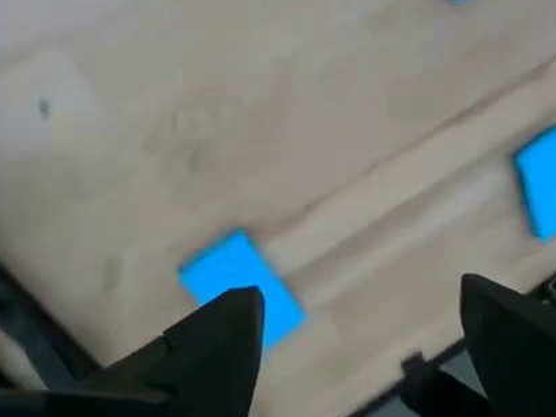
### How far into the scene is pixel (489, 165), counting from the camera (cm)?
40 centimeters or so.

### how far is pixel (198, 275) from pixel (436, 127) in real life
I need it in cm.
24 centimeters

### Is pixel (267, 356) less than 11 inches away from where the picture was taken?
nope

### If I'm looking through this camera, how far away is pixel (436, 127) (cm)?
The depth is 38 centimeters.

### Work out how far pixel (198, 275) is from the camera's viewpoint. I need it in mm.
347 millimeters or so.

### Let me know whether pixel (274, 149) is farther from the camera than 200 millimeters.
yep

